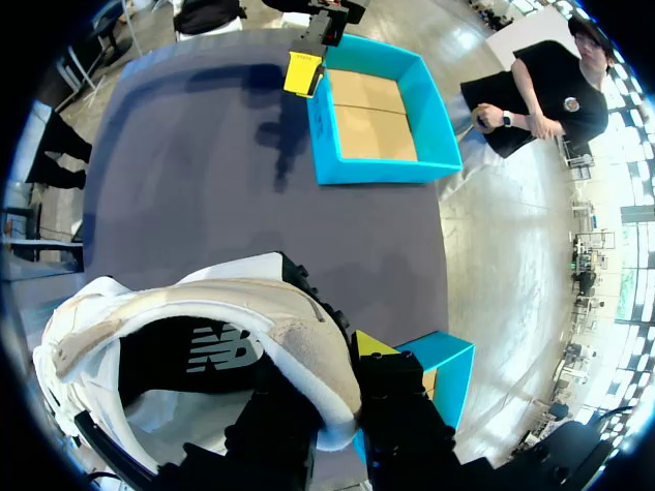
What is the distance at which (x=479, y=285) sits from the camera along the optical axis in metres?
1.669

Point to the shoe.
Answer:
(194, 340)

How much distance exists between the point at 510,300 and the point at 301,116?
282.6 centimetres

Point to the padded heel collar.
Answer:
(307, 344)

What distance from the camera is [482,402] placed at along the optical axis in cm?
179.7

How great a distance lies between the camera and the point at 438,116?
415 mm

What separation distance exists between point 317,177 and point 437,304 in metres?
0.456

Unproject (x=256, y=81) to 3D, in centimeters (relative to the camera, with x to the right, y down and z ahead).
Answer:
(-18.8, -41.7, 41.5)

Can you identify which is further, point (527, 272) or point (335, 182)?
point (527, 272)

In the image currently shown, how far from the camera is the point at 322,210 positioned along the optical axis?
453 mm

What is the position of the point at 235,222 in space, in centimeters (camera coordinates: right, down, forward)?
(-18.3, -4.6, 40.5)

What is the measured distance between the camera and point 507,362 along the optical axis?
192.2 cm

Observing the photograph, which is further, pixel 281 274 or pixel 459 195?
pixel 459 195

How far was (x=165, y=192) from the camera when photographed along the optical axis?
0.361 m

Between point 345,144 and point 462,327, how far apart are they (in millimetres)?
1905

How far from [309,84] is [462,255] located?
1.818m

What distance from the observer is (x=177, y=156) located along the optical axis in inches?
14.50

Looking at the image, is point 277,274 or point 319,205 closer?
point 277,274

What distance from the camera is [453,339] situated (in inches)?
17.91
